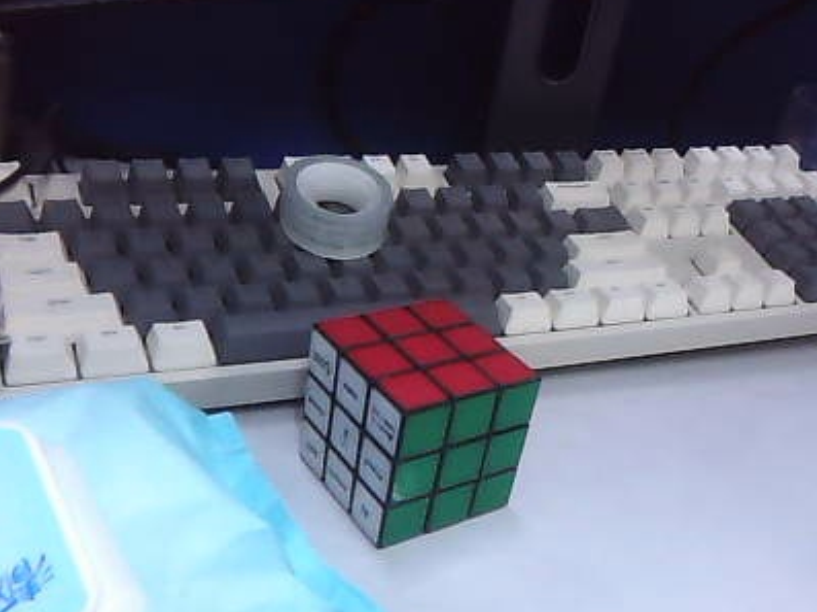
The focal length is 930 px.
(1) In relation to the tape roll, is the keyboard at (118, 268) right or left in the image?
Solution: Left.
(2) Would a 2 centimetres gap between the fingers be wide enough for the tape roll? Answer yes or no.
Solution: No.
